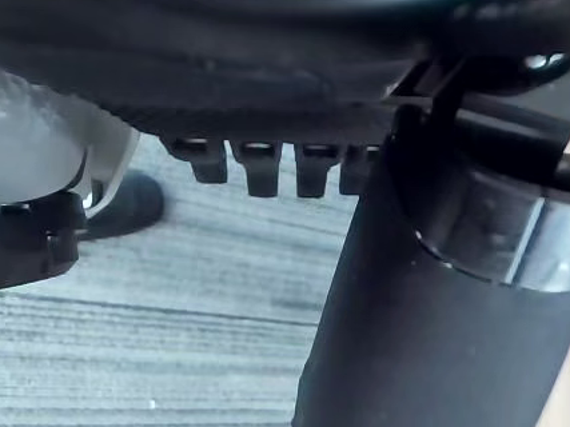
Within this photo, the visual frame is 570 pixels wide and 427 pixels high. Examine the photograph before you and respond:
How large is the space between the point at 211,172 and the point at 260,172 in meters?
0.020

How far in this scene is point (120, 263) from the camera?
0.437m

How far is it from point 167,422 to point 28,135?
41.2 centimetres

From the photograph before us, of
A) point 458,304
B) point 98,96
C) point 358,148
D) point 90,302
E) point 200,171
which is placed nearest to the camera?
point 458,304

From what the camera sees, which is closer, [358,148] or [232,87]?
[232,87]

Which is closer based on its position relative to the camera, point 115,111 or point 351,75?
point 351,75

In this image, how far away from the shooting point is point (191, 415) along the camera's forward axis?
434 millimetres

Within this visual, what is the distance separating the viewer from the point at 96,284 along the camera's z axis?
0.427 m

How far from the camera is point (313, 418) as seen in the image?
0.188ft

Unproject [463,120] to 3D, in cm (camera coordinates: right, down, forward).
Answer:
(2.1, -1.1, 4.8)

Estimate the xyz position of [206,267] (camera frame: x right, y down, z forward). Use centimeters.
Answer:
(-9.1, 6.3, 46.4)

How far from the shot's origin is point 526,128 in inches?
1.86

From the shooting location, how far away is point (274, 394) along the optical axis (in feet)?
1.526

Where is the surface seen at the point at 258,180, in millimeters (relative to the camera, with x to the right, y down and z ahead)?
(-10, -12, 153)

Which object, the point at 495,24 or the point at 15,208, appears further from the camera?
the point at 15,208

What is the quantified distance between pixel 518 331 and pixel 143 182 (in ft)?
1.474

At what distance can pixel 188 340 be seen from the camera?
446mm

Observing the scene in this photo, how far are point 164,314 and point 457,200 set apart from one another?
1.453 ft

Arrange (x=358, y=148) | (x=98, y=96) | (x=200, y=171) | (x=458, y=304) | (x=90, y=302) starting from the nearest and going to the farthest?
(x=458, y=304) < (x=98, y=96) < (x=358, y=148) < (x=200, y=171) < (x=90, y=302)

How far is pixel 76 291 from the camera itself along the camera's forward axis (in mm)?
421

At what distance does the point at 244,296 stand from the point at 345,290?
43.1cm

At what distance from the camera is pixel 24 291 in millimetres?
407

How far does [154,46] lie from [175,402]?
456 millimetres
